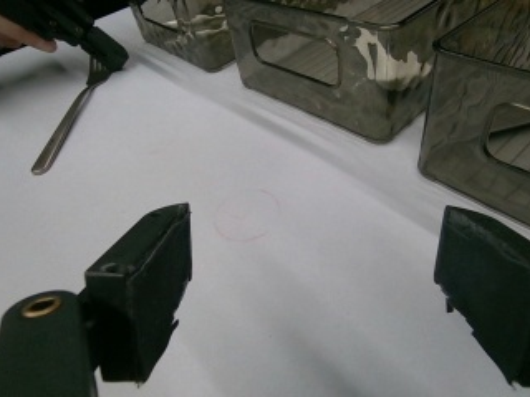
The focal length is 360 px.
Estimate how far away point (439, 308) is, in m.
0.15
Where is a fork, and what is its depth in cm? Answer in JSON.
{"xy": [98, 73], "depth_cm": 37.3}
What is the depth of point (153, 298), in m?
0.07
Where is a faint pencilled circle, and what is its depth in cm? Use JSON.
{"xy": [247, 215], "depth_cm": 21.1}
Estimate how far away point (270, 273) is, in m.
0.18
